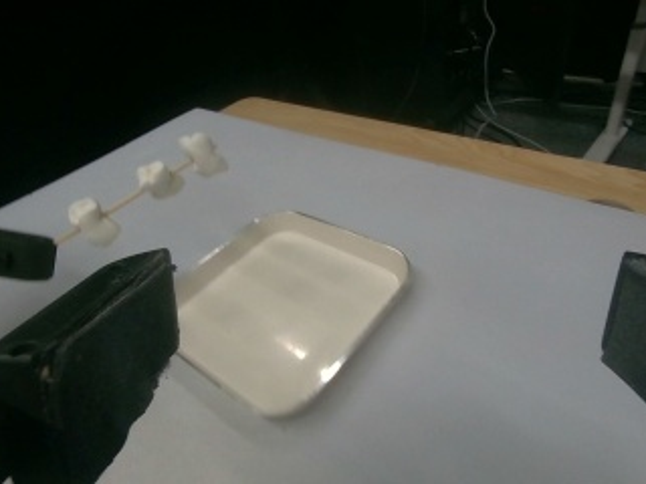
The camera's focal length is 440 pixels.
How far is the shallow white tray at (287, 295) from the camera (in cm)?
32.6
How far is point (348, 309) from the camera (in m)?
0.304
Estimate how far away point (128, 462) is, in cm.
24.3
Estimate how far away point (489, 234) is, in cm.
34.5
